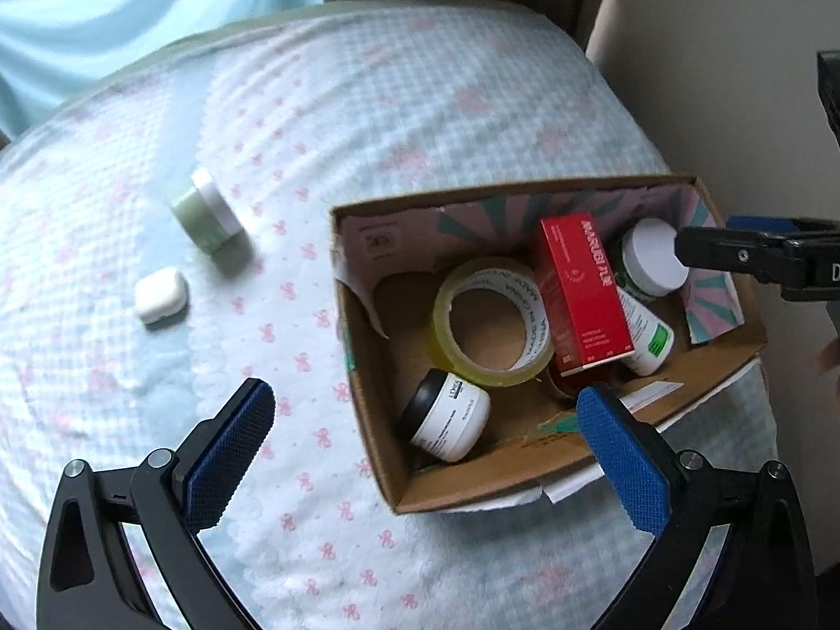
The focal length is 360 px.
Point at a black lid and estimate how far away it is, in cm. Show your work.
Position in the image: (421, 403)
Edges: (400, 437), (440, 369)
Size in pixels = sqrt((440 - 400)^2 + (437 - 369)^2) = 79 px
Real size ≈ 5.2 cm
Distance = focal length * real size / size in pixels = 360 * 5.2 / 79 = 23.7 cm
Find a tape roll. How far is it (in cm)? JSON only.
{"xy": [495, 321], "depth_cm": 29.2}
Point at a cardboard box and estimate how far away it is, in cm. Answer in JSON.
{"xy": [486, 473], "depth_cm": 18.5}
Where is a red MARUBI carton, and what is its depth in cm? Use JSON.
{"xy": [582, 298], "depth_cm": 23.0}
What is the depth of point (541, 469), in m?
0.164
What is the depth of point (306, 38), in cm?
43.1
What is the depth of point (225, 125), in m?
0.354
